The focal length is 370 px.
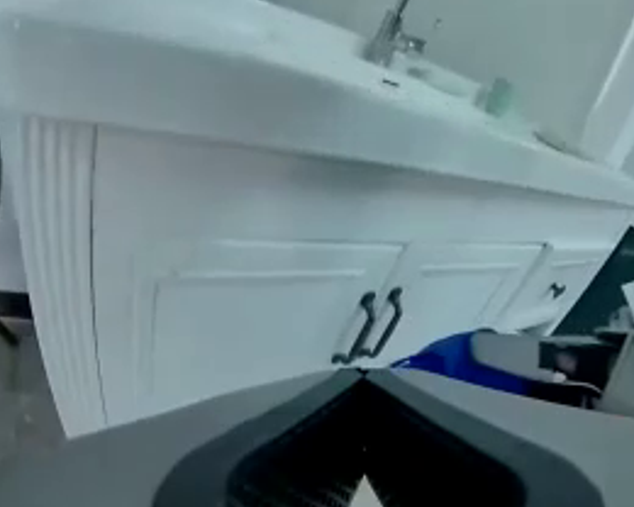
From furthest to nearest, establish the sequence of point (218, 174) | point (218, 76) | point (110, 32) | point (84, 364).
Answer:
1. point (84, 364)
2. point (218, 174)
3. point (218, 76)
4. point (110, 32)

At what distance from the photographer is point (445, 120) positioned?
269 mm

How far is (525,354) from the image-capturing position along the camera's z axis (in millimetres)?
241

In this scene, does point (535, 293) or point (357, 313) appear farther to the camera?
point (535, 293)

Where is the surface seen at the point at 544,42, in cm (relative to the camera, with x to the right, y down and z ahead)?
(81.8, -75.2, 102.9)

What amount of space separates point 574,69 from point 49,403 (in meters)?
1.977

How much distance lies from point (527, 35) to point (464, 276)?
41.48 inches

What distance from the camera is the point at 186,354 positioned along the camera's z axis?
15.08 inches

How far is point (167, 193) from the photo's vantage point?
0.260 m

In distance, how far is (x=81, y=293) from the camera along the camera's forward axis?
0.940 ft

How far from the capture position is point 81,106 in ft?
0.567

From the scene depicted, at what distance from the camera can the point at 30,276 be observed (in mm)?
260

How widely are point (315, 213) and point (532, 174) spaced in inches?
9.98

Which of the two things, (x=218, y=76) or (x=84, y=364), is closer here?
(x=218, y=76)

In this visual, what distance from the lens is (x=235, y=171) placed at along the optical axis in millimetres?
268

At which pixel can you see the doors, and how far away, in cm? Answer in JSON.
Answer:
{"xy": [301, 296], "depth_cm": 38.7}

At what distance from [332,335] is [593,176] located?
0.429 metres

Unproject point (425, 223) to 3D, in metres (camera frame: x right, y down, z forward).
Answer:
(0.116, -0.031, 0.382)
